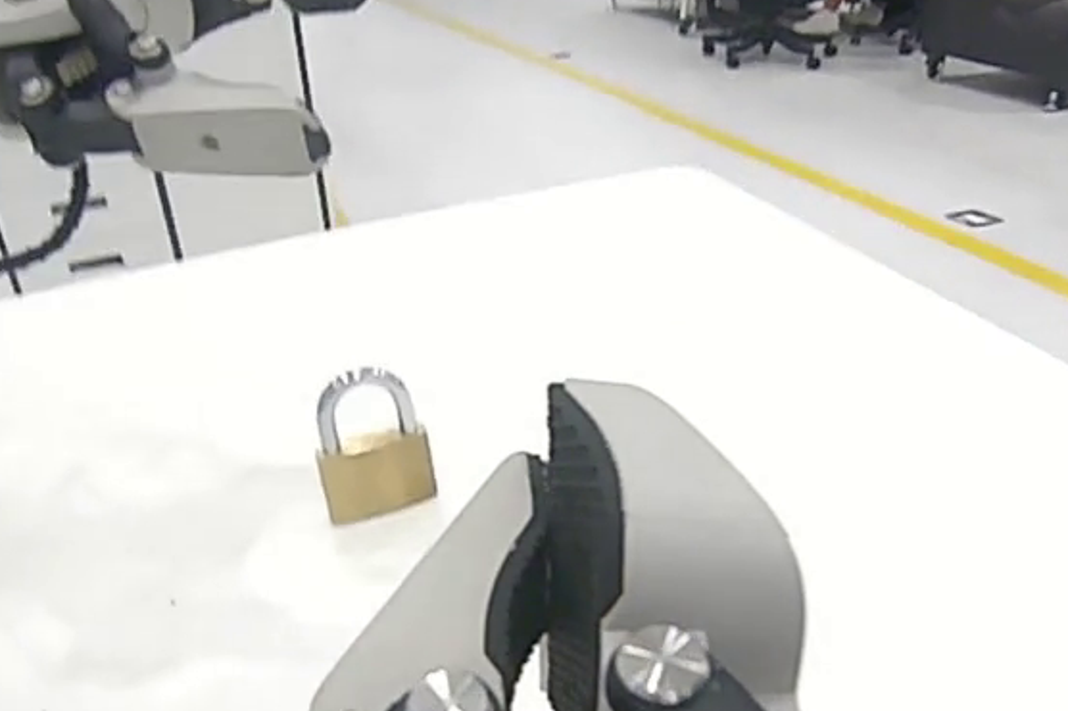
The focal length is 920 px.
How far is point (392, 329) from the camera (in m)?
0.52
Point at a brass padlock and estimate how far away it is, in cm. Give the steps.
Pixel: (387, 469)
Endpoints: (317, 455), (423, 430)
Size in the image = sqrt((423 - 317)^2 + (455 - 430)^2) = 109 px
Actual size: about 4.3 cm
Depth = focal length * actual size / size in the image = 920 * 4.3 / 109 = 36.3 cm
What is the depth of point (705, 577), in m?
0.09
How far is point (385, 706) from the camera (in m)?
0.09
